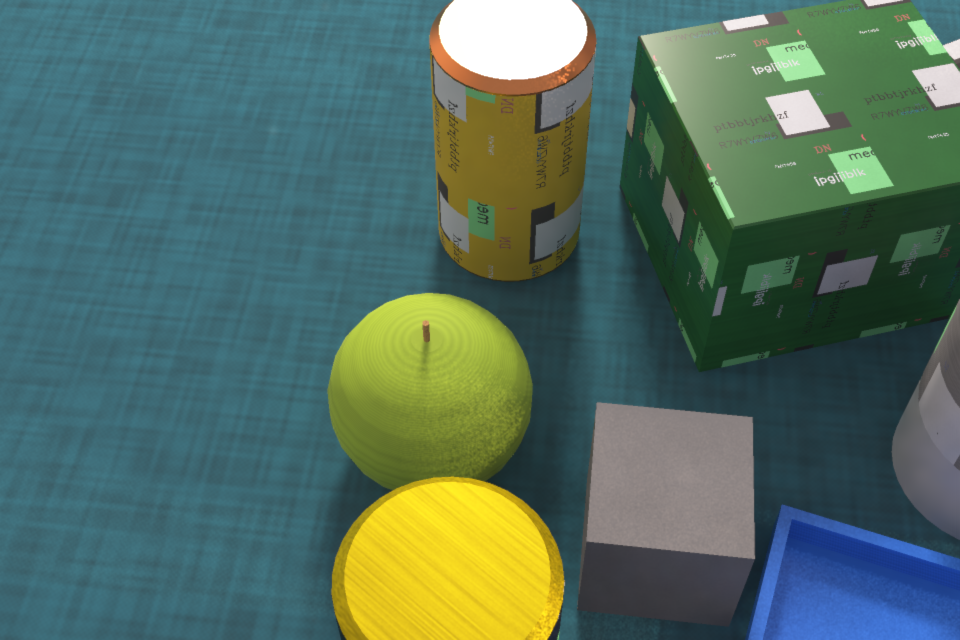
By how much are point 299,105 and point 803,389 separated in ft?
0.954

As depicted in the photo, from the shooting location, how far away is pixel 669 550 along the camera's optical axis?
423 mm

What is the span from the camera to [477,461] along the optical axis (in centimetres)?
46.0

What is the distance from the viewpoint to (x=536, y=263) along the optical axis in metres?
0.555

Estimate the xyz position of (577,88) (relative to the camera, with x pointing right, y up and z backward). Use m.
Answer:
(0.038, 0.090, -0.483)

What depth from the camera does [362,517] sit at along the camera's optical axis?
1.187 feet

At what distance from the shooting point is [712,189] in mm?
474

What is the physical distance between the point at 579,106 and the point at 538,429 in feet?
0.441

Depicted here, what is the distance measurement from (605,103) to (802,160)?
0.175m

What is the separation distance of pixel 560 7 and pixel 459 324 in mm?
136

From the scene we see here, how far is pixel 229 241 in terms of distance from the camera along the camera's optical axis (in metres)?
0.583

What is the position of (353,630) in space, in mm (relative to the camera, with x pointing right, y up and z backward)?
(-35, -85, -340)

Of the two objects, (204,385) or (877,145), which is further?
(204,385)

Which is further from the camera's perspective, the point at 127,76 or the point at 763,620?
the point at 127,76

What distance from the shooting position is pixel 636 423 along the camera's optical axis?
1.489ft

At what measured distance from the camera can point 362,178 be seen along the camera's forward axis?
23.88 inches

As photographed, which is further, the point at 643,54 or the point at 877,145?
the point at 643,54
